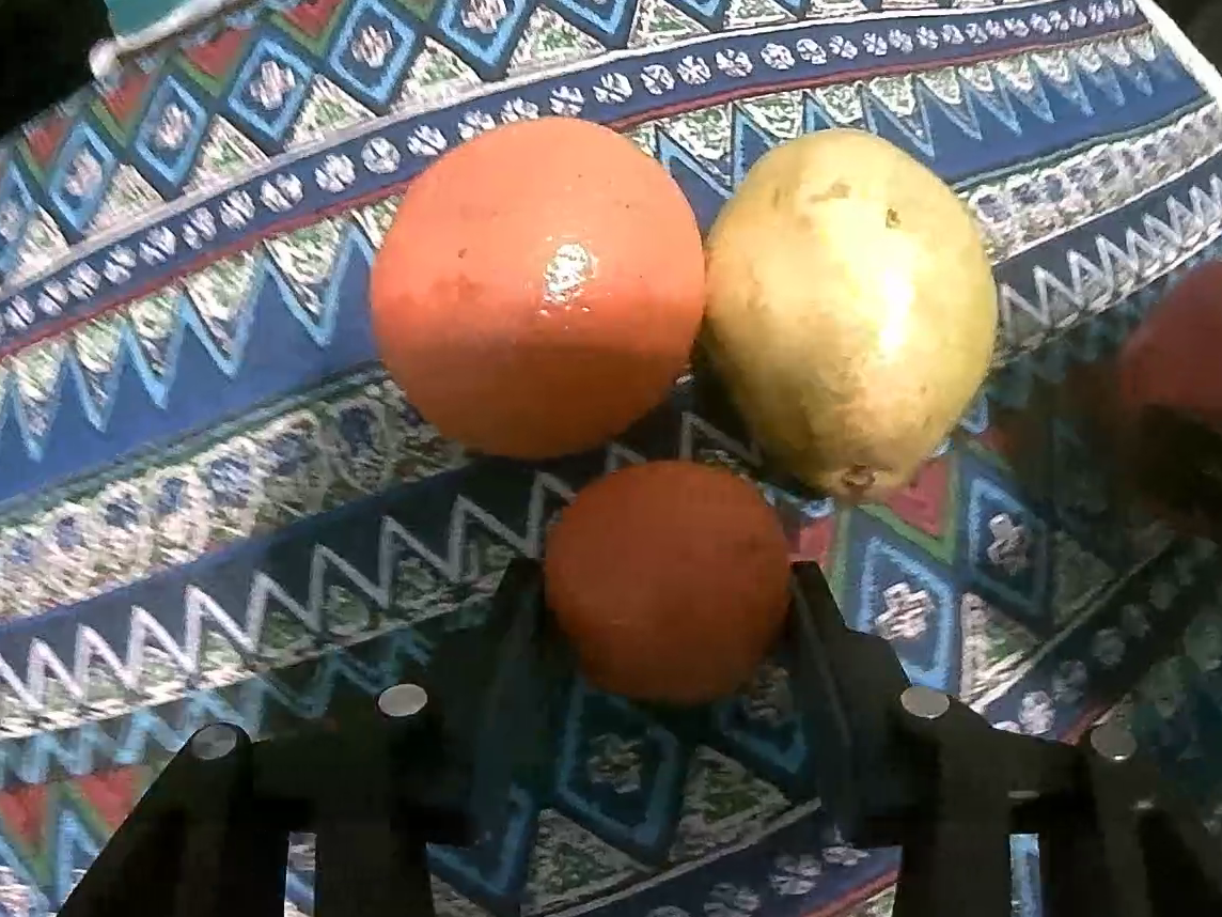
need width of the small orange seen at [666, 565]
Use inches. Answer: 1.6
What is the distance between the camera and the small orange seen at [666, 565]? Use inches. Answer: 4.0
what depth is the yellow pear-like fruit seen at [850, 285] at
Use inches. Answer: 4.2
